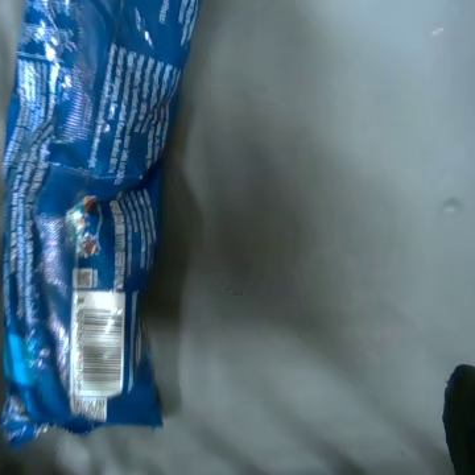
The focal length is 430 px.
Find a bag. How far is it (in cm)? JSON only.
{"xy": [103, 46], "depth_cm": 12.6}
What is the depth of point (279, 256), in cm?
16.5
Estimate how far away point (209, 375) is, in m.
0.169
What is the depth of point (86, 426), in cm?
14.7
